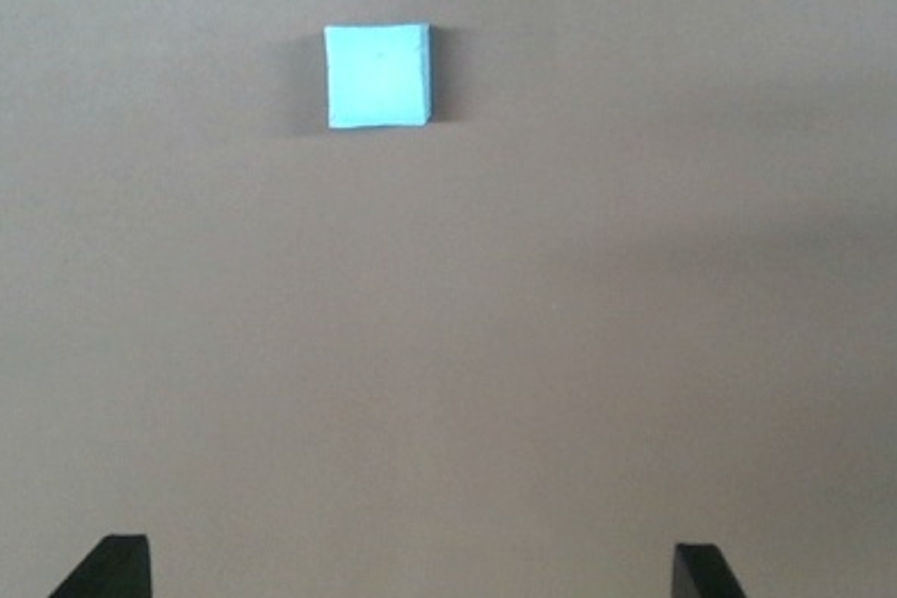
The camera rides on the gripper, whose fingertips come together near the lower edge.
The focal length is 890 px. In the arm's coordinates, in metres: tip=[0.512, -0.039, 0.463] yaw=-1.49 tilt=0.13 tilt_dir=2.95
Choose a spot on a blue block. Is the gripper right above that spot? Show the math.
Blue block: at (377, 62)
Where the gripper would land: (476, 207)
Offset right in the picture ≈ -0.057 m
Offset up in the picture ≈ 0.099 m
Picture right, in the arm's axes = (cos(yaw), sin(yaw)) = (cos(-1.49), sin(-1.49)) = (0.081, -0.997)
Picture up, in the arm's axes = (-sin(yaw), cos(yaw)) = (0.997, 0.081)
Move = offset right × picture right + offset up × picture up = -0.057 × (0.081, -0.997) + 0.099 × (0.997, 0.081) = (0.094, 0.065) m
Goal = tip + move = (0.512, -0.039) + (0.094, 0.065) = (0.606, 0.026) m
Distance to move = √(0.094² + 0.065²) = 0.114 m
Lined up (within 0.02 m)? 0.114 ≥ 0.02, so no
